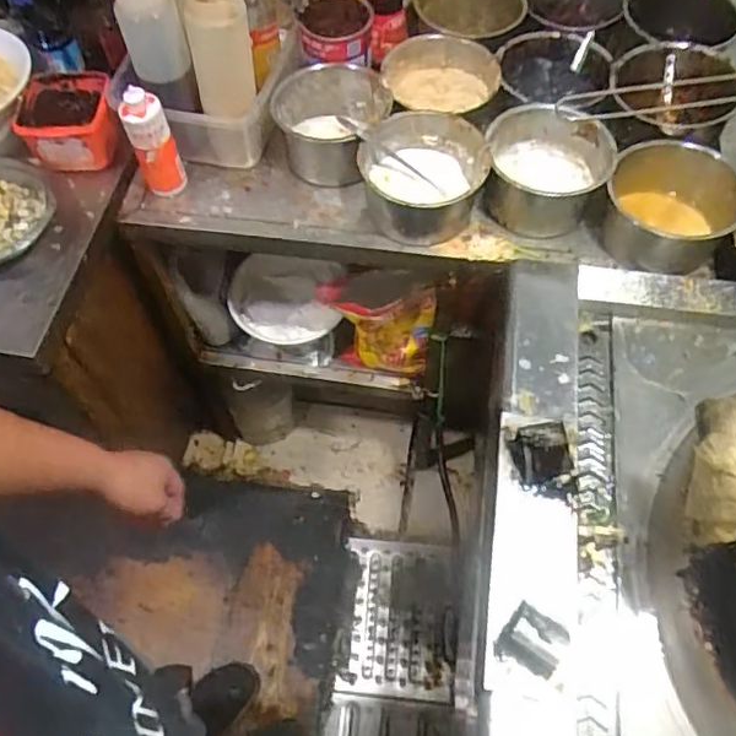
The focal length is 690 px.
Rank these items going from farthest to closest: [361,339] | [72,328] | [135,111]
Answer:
[361,339], [72,328], [135,111]

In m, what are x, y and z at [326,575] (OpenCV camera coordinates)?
(-0.088, 0.436, 1.455)

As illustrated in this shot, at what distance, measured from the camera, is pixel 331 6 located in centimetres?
95.8

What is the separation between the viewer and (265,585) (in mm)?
1450

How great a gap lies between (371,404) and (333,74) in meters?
0.84

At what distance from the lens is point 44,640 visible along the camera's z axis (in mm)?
335

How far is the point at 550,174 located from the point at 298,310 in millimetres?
492

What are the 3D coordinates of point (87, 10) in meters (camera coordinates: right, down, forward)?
(-0.401, -0.512, 0.949)

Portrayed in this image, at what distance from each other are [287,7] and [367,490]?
100.1 cm

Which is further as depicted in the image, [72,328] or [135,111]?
[72,328]

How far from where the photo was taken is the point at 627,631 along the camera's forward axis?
2.312 feet

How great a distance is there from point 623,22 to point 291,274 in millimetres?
657

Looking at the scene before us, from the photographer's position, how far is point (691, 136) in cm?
85.2

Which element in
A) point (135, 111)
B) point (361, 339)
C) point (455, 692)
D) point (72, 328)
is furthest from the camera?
point (455, 692)

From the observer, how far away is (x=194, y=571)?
1457 mm

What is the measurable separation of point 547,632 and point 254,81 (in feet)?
2.33

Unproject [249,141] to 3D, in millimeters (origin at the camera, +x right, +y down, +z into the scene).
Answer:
(-159, -303, 905)

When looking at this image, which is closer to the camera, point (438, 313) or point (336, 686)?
point (438, 313)

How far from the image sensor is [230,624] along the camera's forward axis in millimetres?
1409

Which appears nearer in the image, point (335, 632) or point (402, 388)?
point (402, 388)

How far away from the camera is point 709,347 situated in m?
0.85

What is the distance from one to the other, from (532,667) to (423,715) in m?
0.80

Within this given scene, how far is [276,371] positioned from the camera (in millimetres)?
1260
